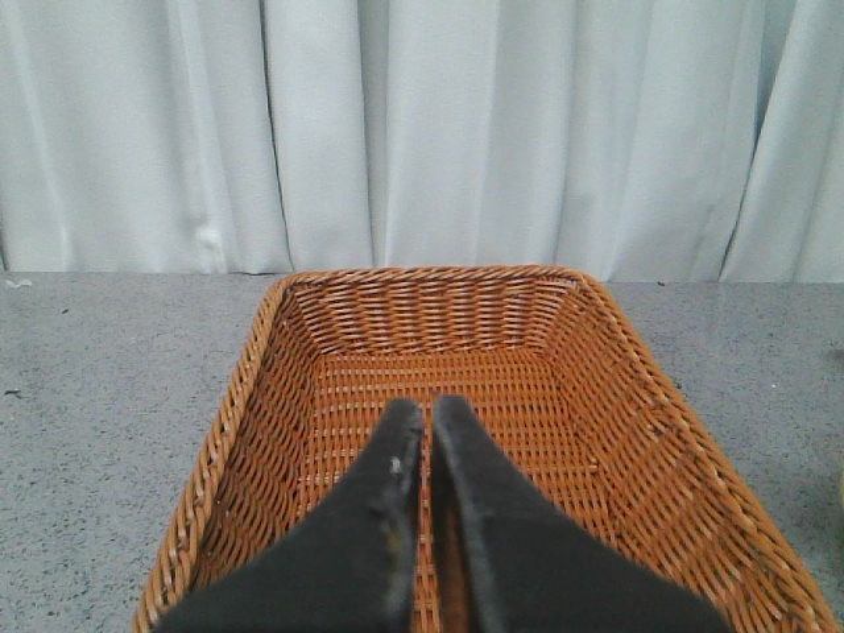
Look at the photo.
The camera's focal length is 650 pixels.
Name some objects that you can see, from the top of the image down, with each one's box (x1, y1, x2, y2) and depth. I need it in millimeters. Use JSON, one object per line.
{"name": "white curtain", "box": [0, 0, 844, 281], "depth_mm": 601}
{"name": "brown wicker basket", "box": [132, 266, 840, 633], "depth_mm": 460}

